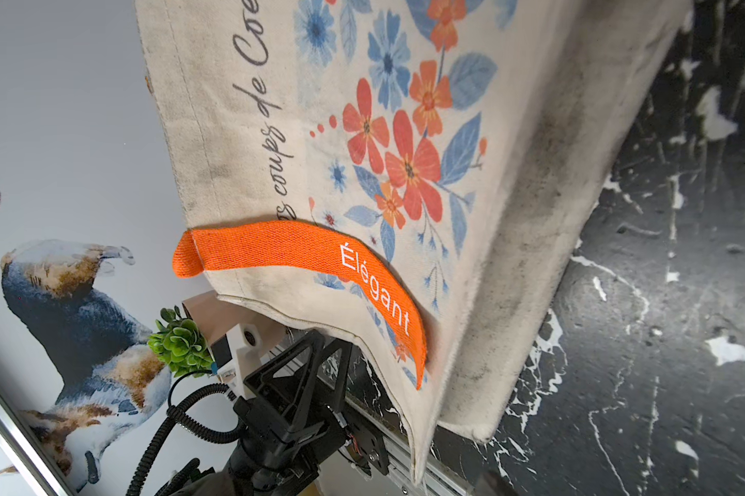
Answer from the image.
From where the fingers are now, what move reaches the canvas bag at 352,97? Give all three directions. No need to be exact. Answer in a sentence.

Shift 4 millimetres to the left, 91 millimetres up and 152 millimetres forward.

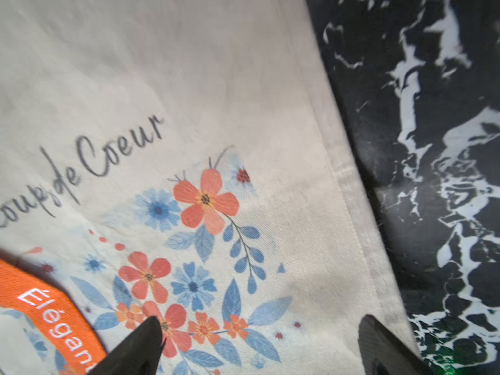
From where the fingers are now, what move reaches the cloth at 120,104? Give all three directions. No need to be exact. Answer in a sentence.

Shift 82 millimetres to the left, 77 millimetres up and 72 millimetres forward.

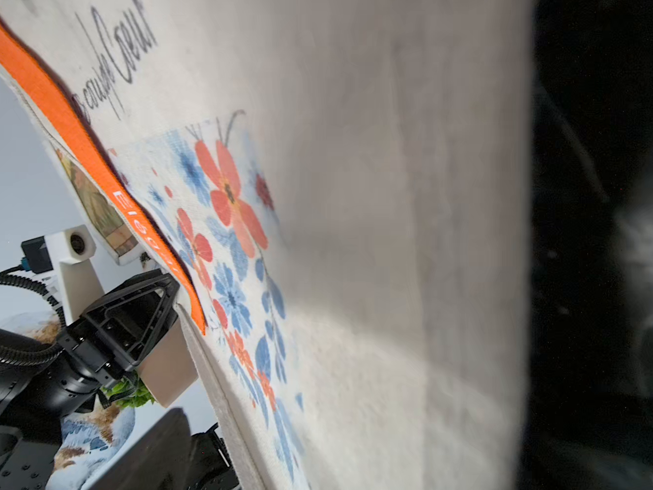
From where the fingers are now, what move reaches the orange strap? Give all three directions. No need to be exact. Answer in a sentence.

Shift 179 millimetres to the left, 83 millimetres up and 146 millimetres forward.

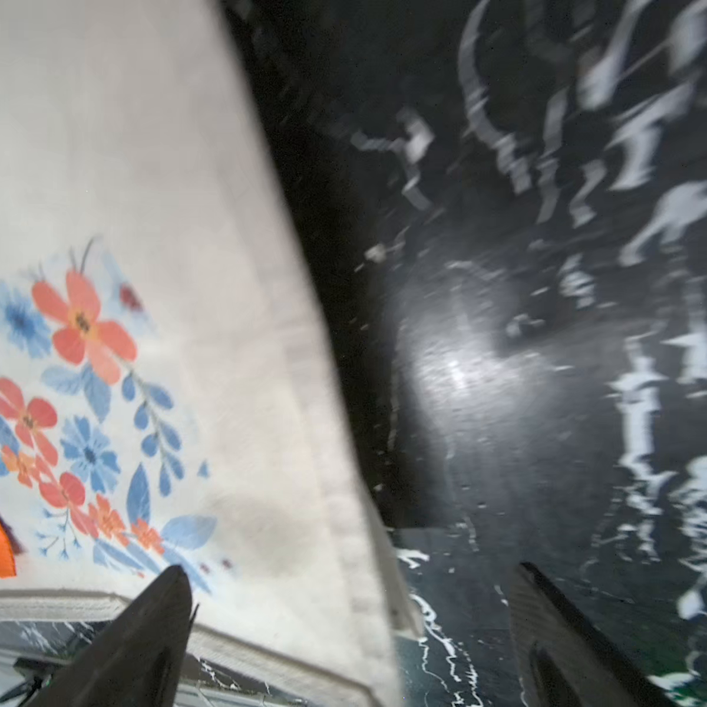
From where the fingers are now, what move reaches the cloth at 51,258? Give all three directions. No need to be exact. Answer in a sentence.

Shift 101 millimetres to the left, 57 millimetres up and 69 millimetres forward.

